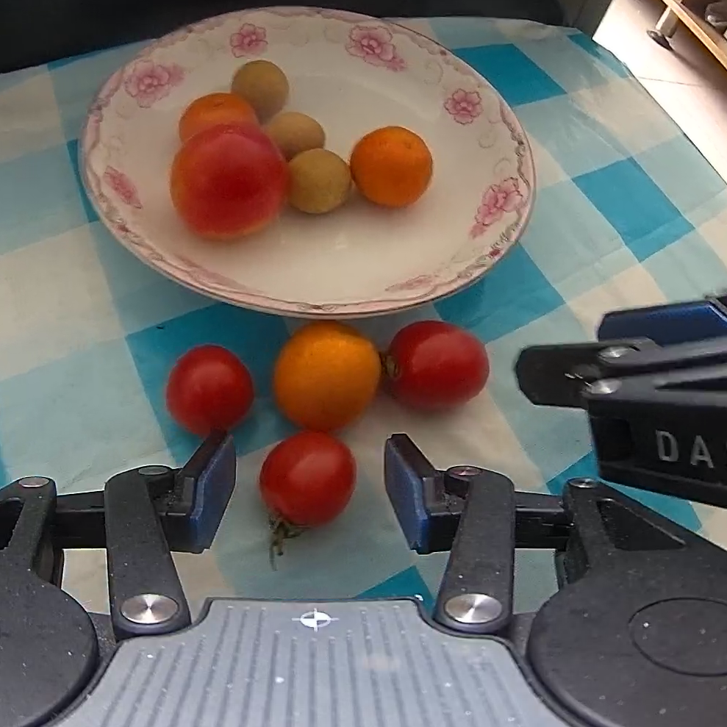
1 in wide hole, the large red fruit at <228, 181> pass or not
no

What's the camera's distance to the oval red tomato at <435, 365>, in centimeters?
17.2 cm

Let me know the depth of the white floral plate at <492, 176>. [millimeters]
217 mm

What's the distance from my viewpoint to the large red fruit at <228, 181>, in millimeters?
178 mm

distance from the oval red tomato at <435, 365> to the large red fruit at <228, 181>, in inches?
3.6 in

